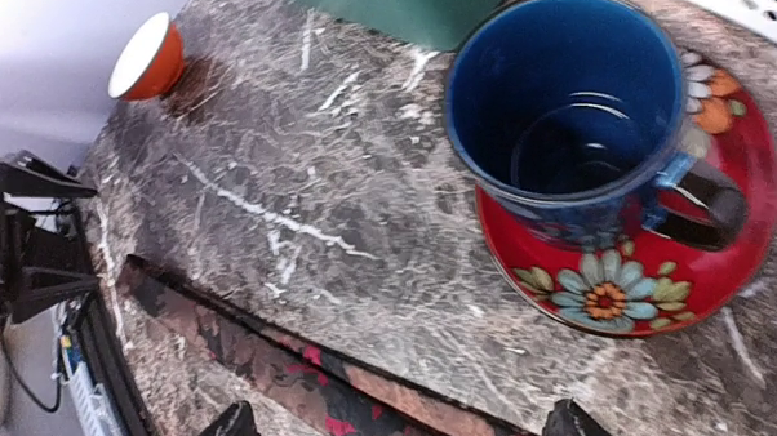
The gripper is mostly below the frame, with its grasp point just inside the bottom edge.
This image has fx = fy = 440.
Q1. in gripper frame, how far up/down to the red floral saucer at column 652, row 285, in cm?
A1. 2.3 cm down

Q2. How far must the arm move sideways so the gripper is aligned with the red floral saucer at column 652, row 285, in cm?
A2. 11.4 cm right

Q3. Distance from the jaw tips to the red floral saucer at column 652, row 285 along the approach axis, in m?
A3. 0.082 m

